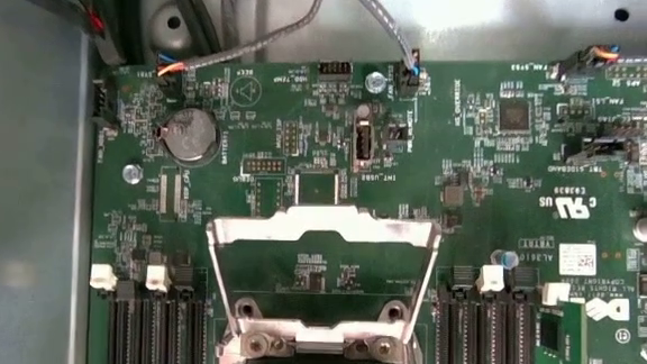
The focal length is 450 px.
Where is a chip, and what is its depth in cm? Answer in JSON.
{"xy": [513, 108], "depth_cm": 16.6}
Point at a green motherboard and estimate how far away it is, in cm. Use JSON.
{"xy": [526, 162], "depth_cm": 16.5}
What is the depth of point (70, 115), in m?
0.16
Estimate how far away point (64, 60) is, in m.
0.16
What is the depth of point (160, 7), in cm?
19.5
